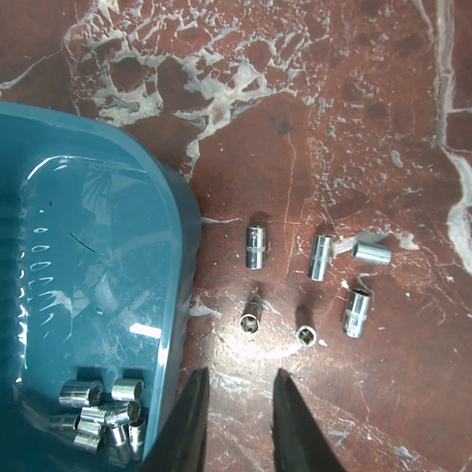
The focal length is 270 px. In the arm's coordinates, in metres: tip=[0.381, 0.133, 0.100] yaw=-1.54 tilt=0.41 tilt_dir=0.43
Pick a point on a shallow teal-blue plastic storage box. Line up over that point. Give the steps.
Shallow teal-blue plastic storage box: pixel (48, 228)
Spot straight below the gripper: (259, 304)
Offset right in the picture ≈ -0.163 m
Offset up in the picture ≈ 0.042 m
Picture right, in the arm's axes = (cos(yaw), sin(yaw)) = (cos(-1.54), sin(-1.54)) = (0.031, -1.000)
Picture up, in the arm's axes = (-sin(yaw), cos(yaw)) = (1.000, 0.031)
Move = offset right * picture right + offset up * picture up = -0.163 * (0.031, -1.000) + 0.042 * (1.000, 0.031) = (0.037, 0.164) m
Goal = tip + move = (0.381, 0.133) + (0.037, 0.164) = (0.418, 0.297) m
Length of the move = sqrt(0.037^2 + 0.164^2) = 0.168 m
Lined up to begin with (within 0.02 m)? 0.168 >= 0.02, so no
